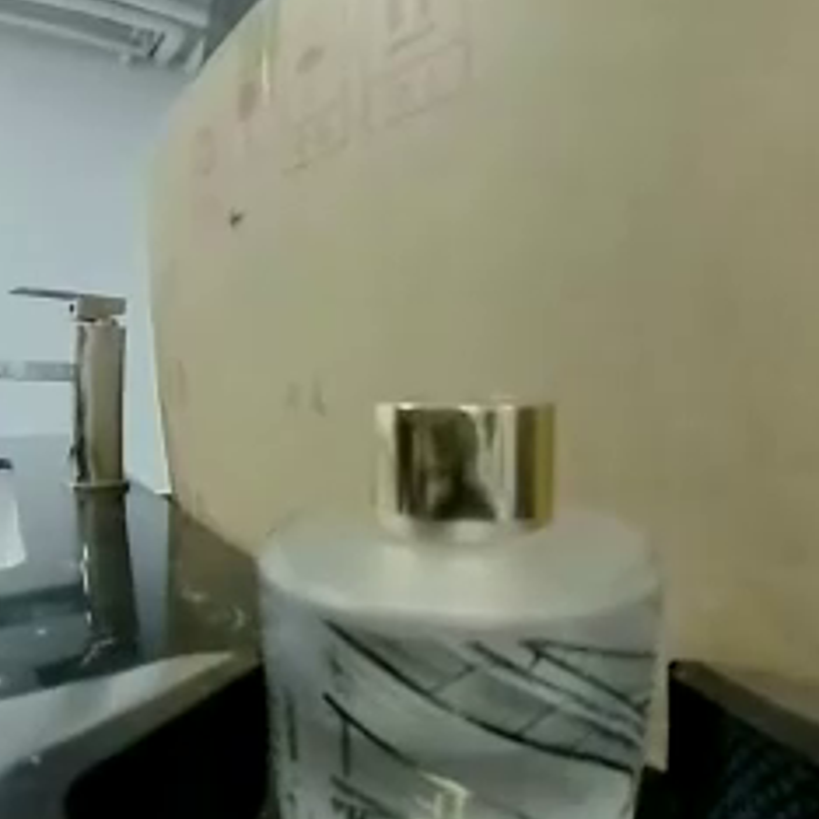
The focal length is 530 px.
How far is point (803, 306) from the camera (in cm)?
10.2
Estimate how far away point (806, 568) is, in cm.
10.7
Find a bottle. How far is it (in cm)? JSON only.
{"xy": [460, 645], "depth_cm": 5.3}
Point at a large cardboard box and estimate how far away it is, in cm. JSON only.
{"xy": [638, 113], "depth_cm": 11.7}
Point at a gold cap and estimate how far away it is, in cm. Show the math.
Position in the image: (453, 460)
Edges: (463, 407), (463, 519)
Size in the image = 519 - 407 = 112 px
Actual size ~ 1.4 cm
Depth = focal length * actual size / size in the image = 530 * 1.4 / 112 = 6.6 cm
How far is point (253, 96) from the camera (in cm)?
23.1
